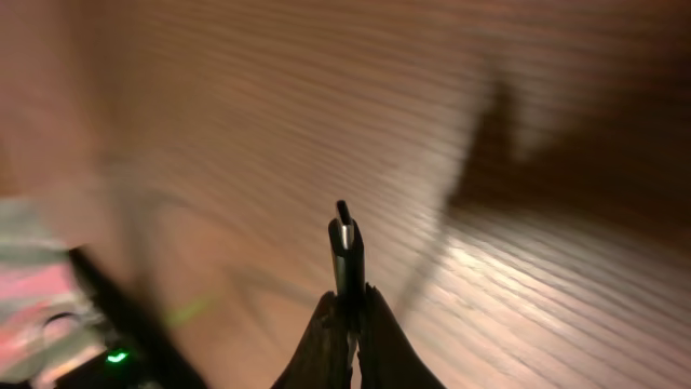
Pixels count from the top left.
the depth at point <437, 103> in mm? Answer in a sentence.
Point <437, 103> lies at roughly 100 millimeters from the camera.

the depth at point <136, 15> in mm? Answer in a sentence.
Point <136, 15> lies at roughly 184 millimeters from the camera.

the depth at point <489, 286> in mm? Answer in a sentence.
Point <489, 286> lies at roughly 108 millimeters from the camera.

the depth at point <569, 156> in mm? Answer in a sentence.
Point <569, 156> lies at roughly 84 millimeters from the camera.

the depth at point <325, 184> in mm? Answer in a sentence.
Point <325, 184> lies at roughly 138 millimeters from the camera.

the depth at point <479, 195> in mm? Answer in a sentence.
Point <479, 195> lies at roughly 101 millimeters from the camera.

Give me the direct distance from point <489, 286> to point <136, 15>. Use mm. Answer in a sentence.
In the real scene, point <489, 286> and point <136, 15> are separated by 212 millimeters, point to point.

